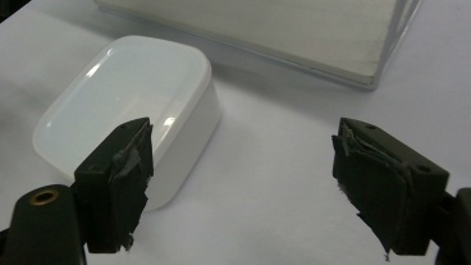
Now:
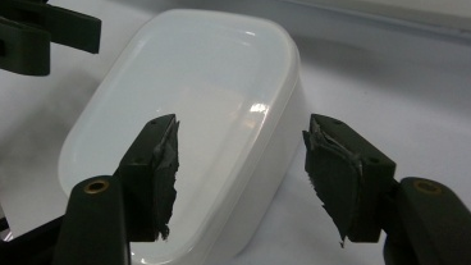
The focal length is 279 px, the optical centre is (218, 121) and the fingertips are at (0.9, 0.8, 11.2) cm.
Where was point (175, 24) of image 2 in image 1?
[130, 46]
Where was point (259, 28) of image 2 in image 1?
[186, 52]
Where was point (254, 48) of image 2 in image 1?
[182, 63]
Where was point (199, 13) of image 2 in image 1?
[148, 39]
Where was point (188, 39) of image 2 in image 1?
[139, 55]
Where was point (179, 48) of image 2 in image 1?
[133, 60]
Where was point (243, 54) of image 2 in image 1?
[176, 67]
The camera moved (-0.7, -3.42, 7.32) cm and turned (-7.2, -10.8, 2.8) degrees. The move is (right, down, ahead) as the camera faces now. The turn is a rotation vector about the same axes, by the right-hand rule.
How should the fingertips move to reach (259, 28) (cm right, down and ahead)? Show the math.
Same point in image 1: (186, 52)
Lens distortion: small
With the camera's turn undone = (186, 52) rotated by (7.2, 10.8, -2.8) degrees = (234, 14)
Parallax in x = 234 - 259 = -25 px
Pixels from centre = 234 - 218 = 16 px
Depth = (focal length * move right - pixels from centre * move ahead) / parallax = (279 * (-0.7) - 16 * 7.32) / (-25) = (-195.3 - 117.12) / (-25) = -312.42 / (-25) = 12.5 cm
Right of the camera = (x - centre x) * depth / focal length = (259 - 218) * 12.5 / 279 = 1.8 cm
Down from the camera = (y - centre y) * depth / focal length = (28 - 121) * 12.5 / 279 = -4.2 cm
Offset = (right, down, depth) - fingertips = (1.8, -4.2, 12.5) - (0.9, 0.8, 11.2) = (0.9, -5.0, 1.3) cm
Between the fingers? no
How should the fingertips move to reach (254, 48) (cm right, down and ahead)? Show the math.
Same point in image 1: (182, 63)
Lens distortion: small
With the camera's turn undone = (182, 63) rotated by (7.2, 10.8, -2.8) degrees = (231, 26)
Parallax in x = 231 - 254 = -23 px
Pixels from centre = 231 - 218 = 13 px
Depth = (focal length * move right - pixels from centre * move ahead) / parallax = (279 * (-0.7) - 13 * 7.32) / (-23) = (-195.3 - 95.16) / (-23) = -290.46 / (-23) = 12.6 cm
Right of the camera = (x - centre x) * depth / focal length = (254 - 218) * 12.6 / 279 = 1.6 cm
Down from the camera = (y - centre y) * depth / focal length = (48 - 121) * 12.6 / 279 = -3.3 cm
Offset = (right, down, depth) - fingertips = (1.6, -3.3, 12.6) - (0.9, 0.8, 11.2) = (0.7, -4.1, 1.4) cm
Between the fingers? no
